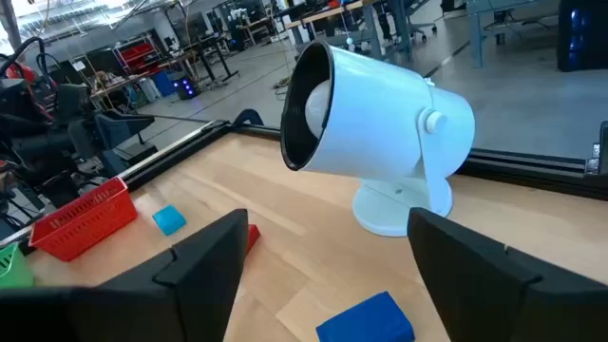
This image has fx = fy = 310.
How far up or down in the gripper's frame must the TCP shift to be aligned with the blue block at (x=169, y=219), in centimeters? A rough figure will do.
18 centimeters down
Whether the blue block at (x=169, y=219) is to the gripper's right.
no
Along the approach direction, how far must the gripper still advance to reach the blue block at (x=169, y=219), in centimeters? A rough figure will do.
31 centimeters
